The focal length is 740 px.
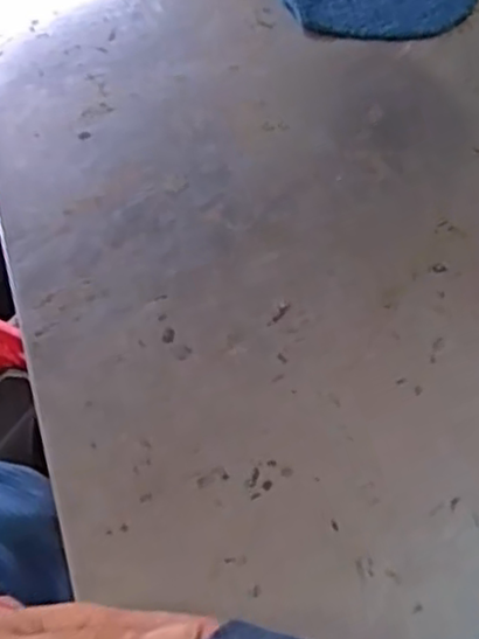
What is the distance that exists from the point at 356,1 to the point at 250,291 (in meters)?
0.24

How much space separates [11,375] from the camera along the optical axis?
3.834ft

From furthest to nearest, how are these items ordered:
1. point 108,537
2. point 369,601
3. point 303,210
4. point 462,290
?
point 303,210, point 462,290, point 108,537, point 369,601

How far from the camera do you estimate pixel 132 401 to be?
339 mm

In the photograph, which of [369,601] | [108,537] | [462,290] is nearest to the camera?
[369,601]

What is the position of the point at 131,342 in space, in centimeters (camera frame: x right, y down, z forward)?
(-4.8, 1.0, 35.6)

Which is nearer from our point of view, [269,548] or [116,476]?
[269,548]

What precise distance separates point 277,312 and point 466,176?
12.4cm

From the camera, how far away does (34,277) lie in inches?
15.33

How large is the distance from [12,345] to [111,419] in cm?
87.9

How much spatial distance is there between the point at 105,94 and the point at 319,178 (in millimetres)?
161

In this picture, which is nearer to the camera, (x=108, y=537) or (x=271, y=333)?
(x=108, y=537)

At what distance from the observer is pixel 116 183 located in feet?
1.37

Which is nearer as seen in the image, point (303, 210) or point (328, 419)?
point (328, 419)

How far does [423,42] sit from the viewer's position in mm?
442

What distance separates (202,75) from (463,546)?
12.68 inches

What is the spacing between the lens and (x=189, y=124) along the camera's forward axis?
1.429 ft

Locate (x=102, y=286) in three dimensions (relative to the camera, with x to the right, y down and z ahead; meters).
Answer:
(-0.065, -0.017, 0.377)

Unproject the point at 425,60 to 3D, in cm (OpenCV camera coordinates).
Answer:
(11.2, -15.6, 42.6)

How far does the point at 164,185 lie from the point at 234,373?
129 millimetres

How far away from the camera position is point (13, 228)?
41.4cm

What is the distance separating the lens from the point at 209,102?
44.6 cm

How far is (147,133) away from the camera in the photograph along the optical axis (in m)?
0.44
